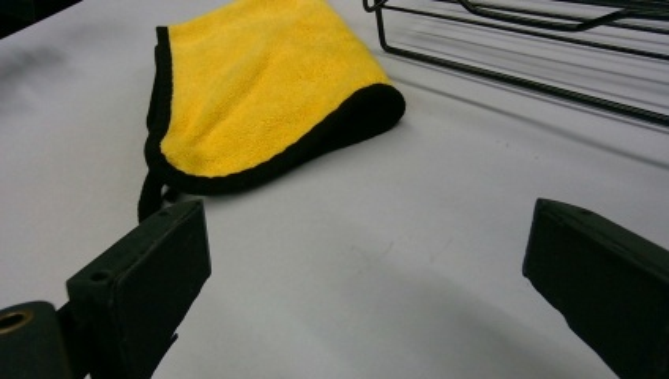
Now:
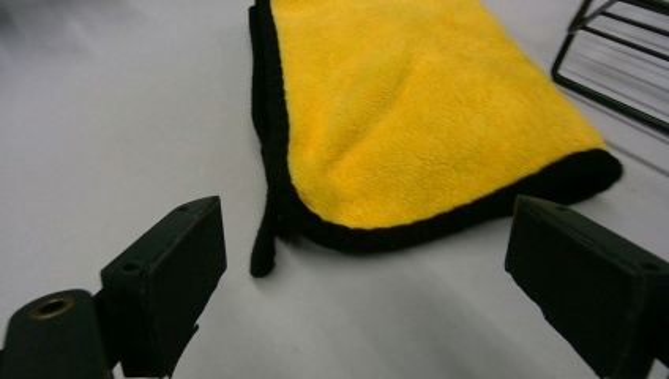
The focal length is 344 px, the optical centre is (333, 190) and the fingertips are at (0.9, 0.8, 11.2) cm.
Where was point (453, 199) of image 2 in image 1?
[285, 142]
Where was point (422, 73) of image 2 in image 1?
[276, 64]
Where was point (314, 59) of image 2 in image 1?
[198, 71]
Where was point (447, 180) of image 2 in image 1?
[281, 131]
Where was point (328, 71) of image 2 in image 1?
[207, 78]
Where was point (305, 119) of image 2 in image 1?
[186, 113]
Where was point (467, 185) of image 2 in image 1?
[295, 130]
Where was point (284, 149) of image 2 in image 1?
[162, 134]
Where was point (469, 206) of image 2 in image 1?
[296, 144]
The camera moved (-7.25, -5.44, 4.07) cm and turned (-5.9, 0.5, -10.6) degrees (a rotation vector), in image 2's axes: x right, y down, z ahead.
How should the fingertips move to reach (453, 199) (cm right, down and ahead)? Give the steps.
Same point in image 1: (285, 142)
Lens distortion: small
Corrected for the turn = (285, 142) rotated by (5.9, -0.5, 10.6) degrees = (294, 97)
Parallax in x = 294 − 453 = -159 px
Pixels from centre = 294 − 333 = -39 px
Depth = (focal length × move right − pixels from centre × move ahead) / parallax = (344 × (-7.25) − (-39) × 4.07) / (-159) = (-2494 − (-158.73)) / (-159) = -2335.27 / (-159) = 14.7 cm
Right of the camera = (x − centre x) × depth / focal length = (453 − 333) × 14.7 / 344 = 5.1 cm
Down from the camera = (y − centre y) × depth / focal length = (199 − 190) × 14.7 / 344 = 0.4 cm
From the fingertips = (right, down, depth) − fingertips = (5.1, 0.4, 14.7) − (0.9, 0.8, 11.2) = (4.2, -0.4, 3.5) cm
Between the fingers? no
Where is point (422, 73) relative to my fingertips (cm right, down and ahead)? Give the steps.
Same point in image 1: (276, 64)
Lens distortion: small
Corrected for the turn = (276, 64) rotated by (5.9, -0.5, 10.6) degrees = (299, 13)
Parallax in x = 299 − 422 = -123 px
Pixels from centre = 299 − 333 = -34 px
Depth = (focal length × move right − pixels from centre × move ahead) / parallax = (344 × (-7.25) − (-34) × 4.07) / (-123) = (-2494 − (-138.38)) / (-123) = -2355.62 / (-123) = 19.2 cm
Right of the camera = (x − centre x) × depth / focal length = (422 − 333) × 19.2 / 344 = 5.0 cm
Down from the camera = (y − centre y) × depth / focal length = (73 − 190) × 19.2 / 344 = -6.5 cm
From the fingertips = (right, down, depth) − fingertips = (5.0, -6.5, 19.2) − (0.9, 0.8, 11.2) = (4.1, -7.3, 8.0) cm
Between the fingers? no
